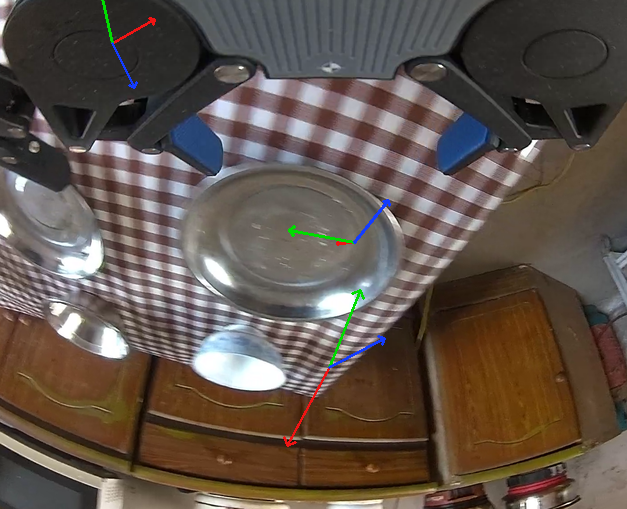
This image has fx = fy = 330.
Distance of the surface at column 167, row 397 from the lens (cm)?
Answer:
67
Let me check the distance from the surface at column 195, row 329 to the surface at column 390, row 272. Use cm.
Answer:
32
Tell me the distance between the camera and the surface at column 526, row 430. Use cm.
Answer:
68
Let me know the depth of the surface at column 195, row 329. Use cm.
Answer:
48
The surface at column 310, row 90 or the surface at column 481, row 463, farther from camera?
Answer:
surface at column 481, row 463
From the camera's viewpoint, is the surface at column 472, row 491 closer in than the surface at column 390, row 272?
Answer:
No
